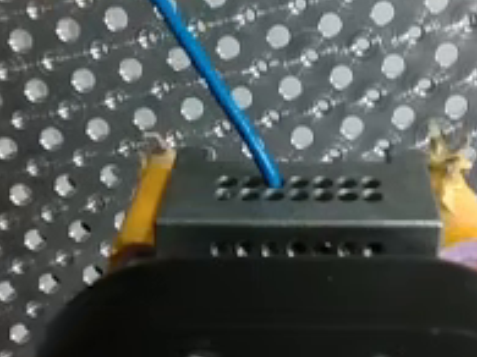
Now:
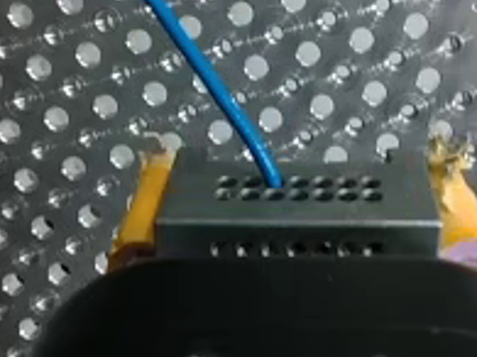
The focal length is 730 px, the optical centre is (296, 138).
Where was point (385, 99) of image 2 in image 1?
[413, 122]
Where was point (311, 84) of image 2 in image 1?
[343, 106]
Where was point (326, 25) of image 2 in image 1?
[360, 51]
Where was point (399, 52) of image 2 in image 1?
[429, 79]
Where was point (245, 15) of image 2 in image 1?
[282, 38]
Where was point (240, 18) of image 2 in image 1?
[278, 40]
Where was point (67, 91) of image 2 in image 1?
[109, 103]
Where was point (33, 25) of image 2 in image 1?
[79, 40]
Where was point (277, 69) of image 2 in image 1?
[310, 90]
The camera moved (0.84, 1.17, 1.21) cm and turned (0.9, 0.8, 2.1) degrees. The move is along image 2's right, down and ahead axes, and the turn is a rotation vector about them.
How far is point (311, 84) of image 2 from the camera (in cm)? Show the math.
In image 1: (343, 106)
Lens distortion: small
Without the rotation = (343, 106) rotated by (-0.9, -0.8, -2.1) degrees = (332, 116)
Shift in y = 116 - 84 = 32 px
Pixels from centre = 116 - 138 = -22 px
Depth = (focal length · move down - pixels from centre · move ahead) / shift = (730 · 1.17 - (-22) · 1.21) / 32 = (854.1 - (-26.62)) / 32 = 880.72 / 32 = 27.5 cm
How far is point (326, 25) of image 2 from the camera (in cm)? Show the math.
In image 1: (360, 51)
Lens distortion: small
Without the rotation = (360, 51) rotated by (-0.9, -0.8, -2.1) degrees = (347, 61)
Shift in y = 61 - 25 = 36 px
Pixels from centre = 61 - 138 = -77 px
Depth = (focal length · move down - pixels from centre · move ahead) / shift = (730 · 1.17 - (-77) · 1.21) / 36 = (854.1 - (-93.17)) / 36 = 947.27 / 36 = 26.3 cm
